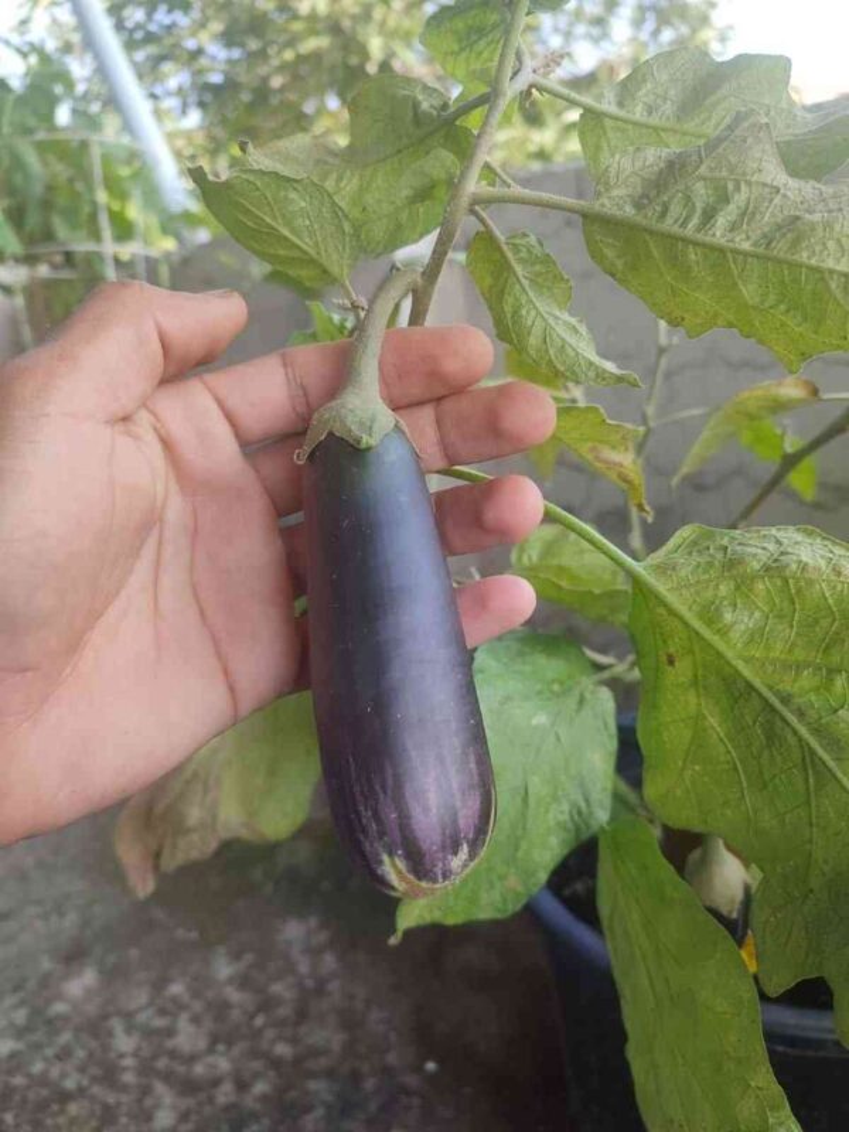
Prompt: Can you estimate how long the eggplant stem seen at column 362, row 378 is? Answer in centimetres.
Response: 6.2 cm

Prompt: Identify the one closer to the camera: the eggplant seen at column 389, row 668 or the green leaf seen at column 532, row 774.
Response: the eggplant

Prompt: Please report the distance between the lens and the eggplant stem seen at column 362, row 378. Answer in centimetres.
Response: 45.7 cm

